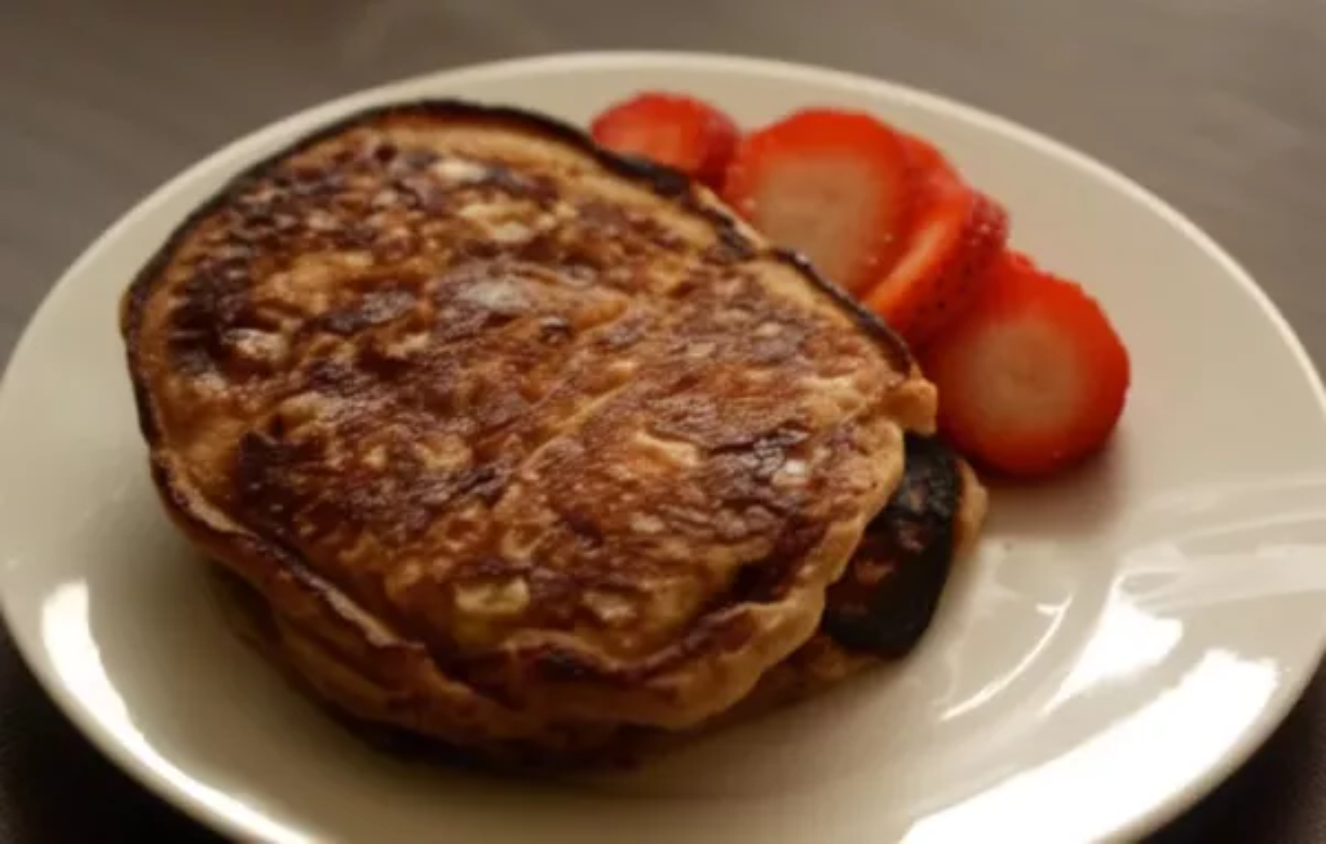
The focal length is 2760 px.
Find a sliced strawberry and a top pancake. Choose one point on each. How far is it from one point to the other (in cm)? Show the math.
Sliced strawberry: pixel (1028, 372), depth ≈ 43.9 cm
Top pancake: pixel (513, 414), depth ≈ 39.9 cm
Offset in the image plane ≈ 8.0 cm
Depth offset = 43.9 − 39.9 = 4.0 cm
Distance = √(offset in the image plane² + depth offset²) = √(8.0² + 4.0²) = 8.9 cm
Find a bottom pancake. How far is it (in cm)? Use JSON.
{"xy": [832, 655], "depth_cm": 39.5}
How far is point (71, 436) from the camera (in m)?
0.43
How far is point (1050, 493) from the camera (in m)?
0.43
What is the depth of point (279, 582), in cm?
37.7
